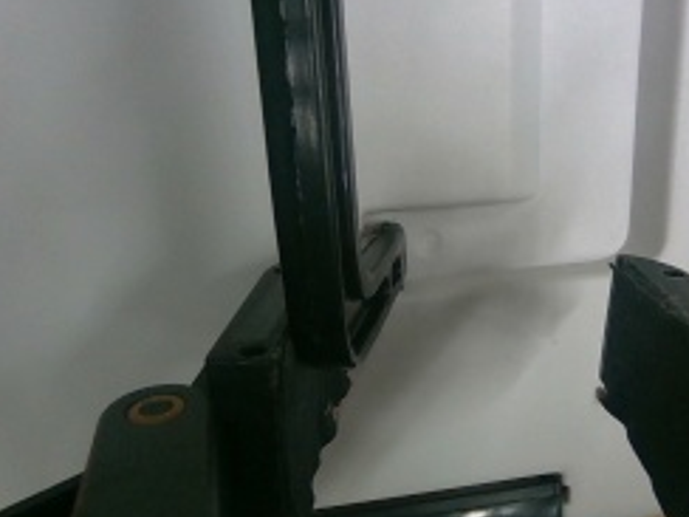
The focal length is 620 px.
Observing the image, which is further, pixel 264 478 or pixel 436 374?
pixel 436 374

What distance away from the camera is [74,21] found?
0.107 metres

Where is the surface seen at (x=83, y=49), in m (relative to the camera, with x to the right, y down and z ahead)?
(-0.043, -0.035, 0.108)

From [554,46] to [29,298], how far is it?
106 millimetres

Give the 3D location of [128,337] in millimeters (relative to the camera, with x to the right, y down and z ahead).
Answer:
(-39, 15, 118)

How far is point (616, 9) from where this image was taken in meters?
0.110

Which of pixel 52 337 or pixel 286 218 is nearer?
pixel 286 218

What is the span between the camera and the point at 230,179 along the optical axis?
0.377 feet

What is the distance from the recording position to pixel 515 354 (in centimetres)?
12.2

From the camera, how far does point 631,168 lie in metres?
0.116

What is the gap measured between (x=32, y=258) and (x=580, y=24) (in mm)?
108

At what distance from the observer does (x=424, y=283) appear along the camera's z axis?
0.120 m

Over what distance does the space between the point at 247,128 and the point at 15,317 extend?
55 mm

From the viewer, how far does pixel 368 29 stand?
110mm

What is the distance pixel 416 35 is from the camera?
4.34 inches

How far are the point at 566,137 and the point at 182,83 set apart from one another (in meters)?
0.071

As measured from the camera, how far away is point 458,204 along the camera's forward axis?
11.7 cm

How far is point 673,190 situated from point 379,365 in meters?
0.068

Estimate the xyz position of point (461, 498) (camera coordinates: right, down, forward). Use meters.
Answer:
(0.025, 0.051, 0.126)

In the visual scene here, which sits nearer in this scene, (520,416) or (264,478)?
(264,478)
